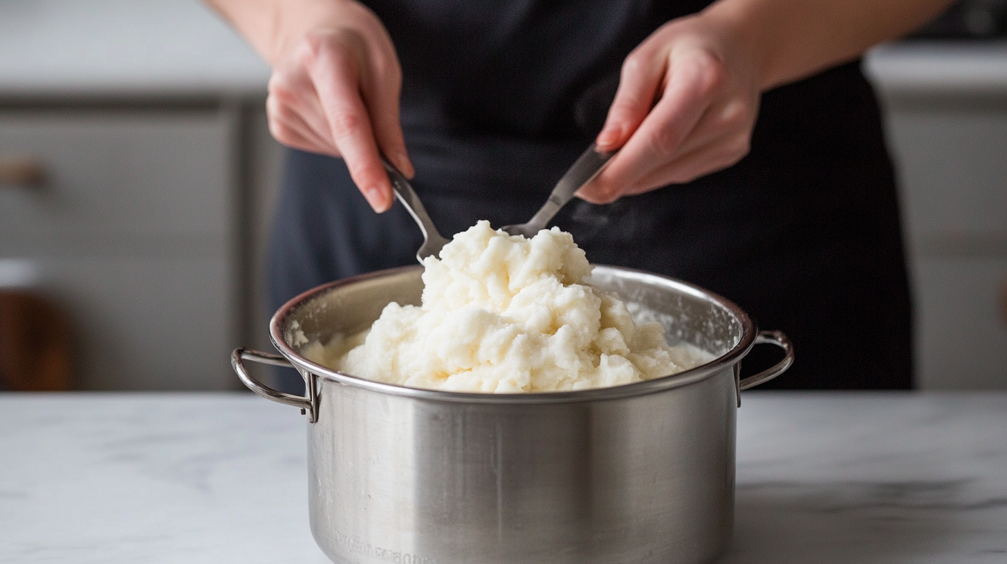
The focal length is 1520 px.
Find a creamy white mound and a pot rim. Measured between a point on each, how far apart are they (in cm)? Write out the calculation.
Creamy white mound: at (510, 324), depth: about 71.7 cm
Pot rim: at (527, 397), depth: about 64.4 cm
Difference across the image: about 3.0 cm
Depth difference = 71.7 - 64.4 = 7.3 cm
Straight-line distance = sqrt(difference across the image^2 + depth difference^2) = sqrt(3.0^2 + 7.3^2) = 7.9 cm
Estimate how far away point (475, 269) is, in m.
0.748
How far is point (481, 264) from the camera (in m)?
0.744
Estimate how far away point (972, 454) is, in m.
0.847
